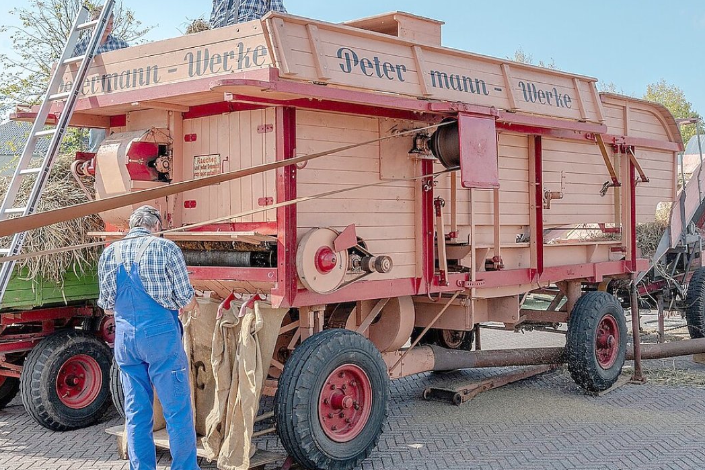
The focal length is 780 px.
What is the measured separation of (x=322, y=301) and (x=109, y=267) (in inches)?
57.9

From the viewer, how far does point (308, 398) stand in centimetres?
527

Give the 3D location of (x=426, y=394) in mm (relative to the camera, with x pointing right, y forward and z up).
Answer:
(759, 8053, -1634)

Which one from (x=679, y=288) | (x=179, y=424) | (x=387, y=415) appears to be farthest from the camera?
(x=679, y=288)

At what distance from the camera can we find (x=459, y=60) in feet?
21.3

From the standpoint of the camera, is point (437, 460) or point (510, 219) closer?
point (437, 460)

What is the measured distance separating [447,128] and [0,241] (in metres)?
3.70

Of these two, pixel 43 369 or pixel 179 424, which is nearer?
pixel 179 424

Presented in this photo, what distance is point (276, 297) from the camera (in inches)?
213

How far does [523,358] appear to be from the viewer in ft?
26.3

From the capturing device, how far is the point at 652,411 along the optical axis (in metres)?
7.39

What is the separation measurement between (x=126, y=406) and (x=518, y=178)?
4.26 m

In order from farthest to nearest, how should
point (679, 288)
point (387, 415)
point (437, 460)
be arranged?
point (679, 288) > point (387, 415) > point (437, 460)

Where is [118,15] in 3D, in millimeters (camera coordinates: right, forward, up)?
(-5082, 16896, 4771)

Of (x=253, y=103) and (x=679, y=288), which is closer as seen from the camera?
(x=253, y=103)

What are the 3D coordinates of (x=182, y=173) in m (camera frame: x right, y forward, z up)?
(-1.35, 6.21, 0.49)

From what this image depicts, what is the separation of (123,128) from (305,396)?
295 centimetres

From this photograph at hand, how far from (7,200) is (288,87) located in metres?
2.24

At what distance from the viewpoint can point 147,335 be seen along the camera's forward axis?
5047 millimetres

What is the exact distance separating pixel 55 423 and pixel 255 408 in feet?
7.89

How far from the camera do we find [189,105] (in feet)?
19.6

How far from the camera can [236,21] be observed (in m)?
6.68

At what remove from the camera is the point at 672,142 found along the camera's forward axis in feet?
32.5
